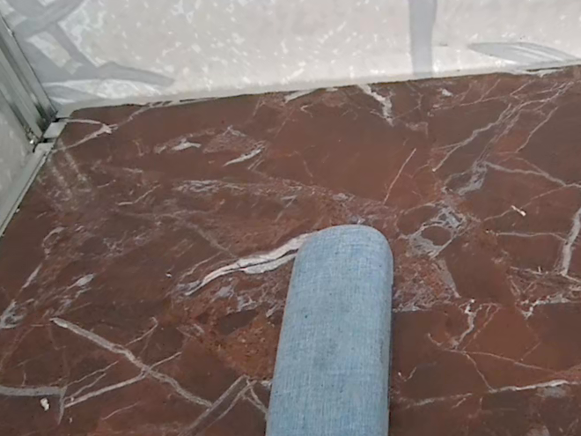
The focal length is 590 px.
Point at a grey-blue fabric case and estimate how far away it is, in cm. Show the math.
Location: (327, 413)
Endpoints: (277, 360), (388, 364)
Size in pixels = √((388 - 277)² + (364 - 360)²) = 111 px
Real size ≈ 5.9 cm
Depth = focal length · real size / size in pixels = 590 · 5.9 / 111 = 31.4 cm
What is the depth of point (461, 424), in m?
0.317
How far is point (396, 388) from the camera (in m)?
0.336
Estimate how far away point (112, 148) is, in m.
0.516
